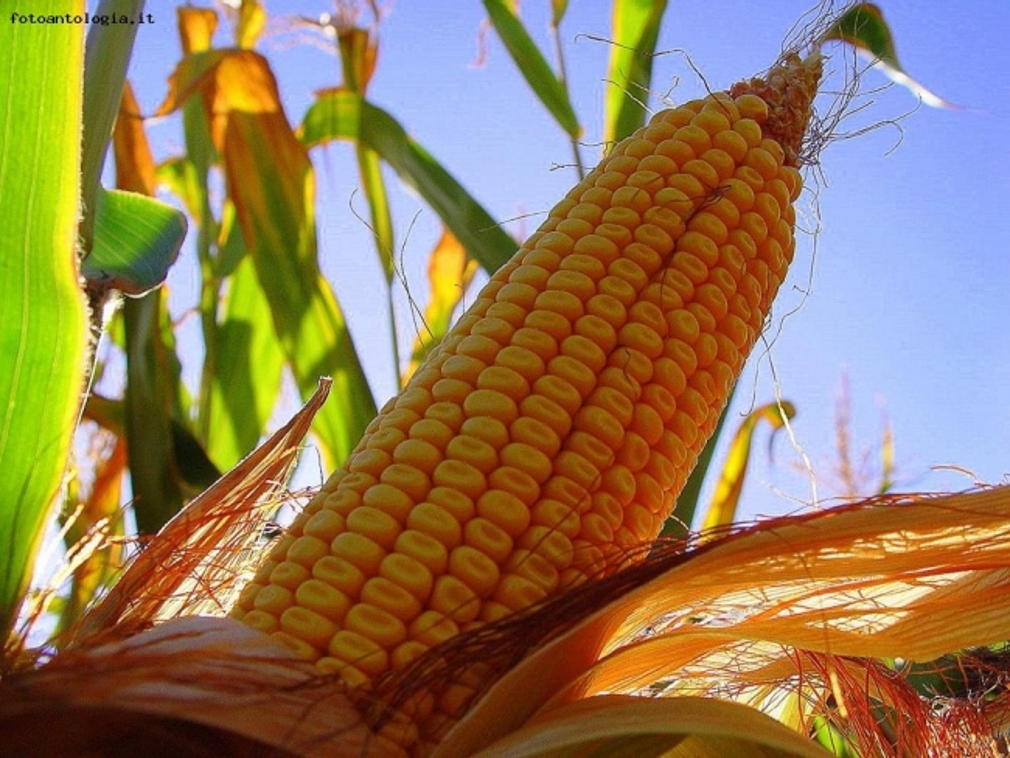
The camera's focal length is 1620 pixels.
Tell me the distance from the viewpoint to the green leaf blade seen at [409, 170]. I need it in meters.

Approx. 1.412 meters

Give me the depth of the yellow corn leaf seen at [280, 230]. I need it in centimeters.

Approx. 136.7 centimeters

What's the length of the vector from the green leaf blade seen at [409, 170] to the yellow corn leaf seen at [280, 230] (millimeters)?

Approx. 128 millimeters

